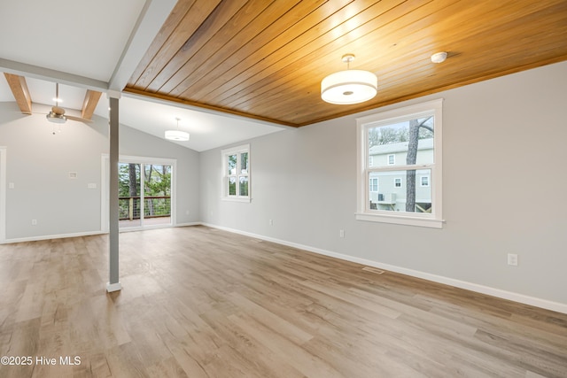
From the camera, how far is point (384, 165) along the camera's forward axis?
12.2ft

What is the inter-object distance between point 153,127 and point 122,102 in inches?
55.8

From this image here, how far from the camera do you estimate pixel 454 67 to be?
101 inches

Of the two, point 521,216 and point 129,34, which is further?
point 521,216

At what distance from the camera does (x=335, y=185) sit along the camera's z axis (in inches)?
170

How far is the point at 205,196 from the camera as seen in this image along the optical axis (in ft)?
26.1

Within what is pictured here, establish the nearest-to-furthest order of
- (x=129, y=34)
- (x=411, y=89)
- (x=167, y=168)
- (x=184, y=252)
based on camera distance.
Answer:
(x=129, y=34)
(x=411, y=89)
(x=184, y=252)
(x=167, y=168)

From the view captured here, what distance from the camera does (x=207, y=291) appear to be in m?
2.89

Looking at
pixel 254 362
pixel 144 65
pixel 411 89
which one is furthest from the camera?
pixel 411 89

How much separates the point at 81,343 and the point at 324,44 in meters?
3.12

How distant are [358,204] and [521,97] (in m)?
2.22

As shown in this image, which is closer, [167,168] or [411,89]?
[411,89]

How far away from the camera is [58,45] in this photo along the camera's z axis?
226 cm

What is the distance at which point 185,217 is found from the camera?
791 centimetres

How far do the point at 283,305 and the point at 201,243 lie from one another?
3.35m

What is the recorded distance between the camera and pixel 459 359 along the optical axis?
174cm

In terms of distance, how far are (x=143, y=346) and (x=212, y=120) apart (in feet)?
14.4

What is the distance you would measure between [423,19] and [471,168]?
1.87 meters

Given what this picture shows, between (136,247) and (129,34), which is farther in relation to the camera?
(136,247)

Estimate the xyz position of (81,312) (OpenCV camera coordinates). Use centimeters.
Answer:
(-196, 119, 243)

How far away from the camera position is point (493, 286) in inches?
108

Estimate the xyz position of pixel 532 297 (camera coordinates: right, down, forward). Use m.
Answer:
(2.51, 1.09, 2.52)

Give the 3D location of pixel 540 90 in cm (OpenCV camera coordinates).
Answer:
(254, -97, 247)
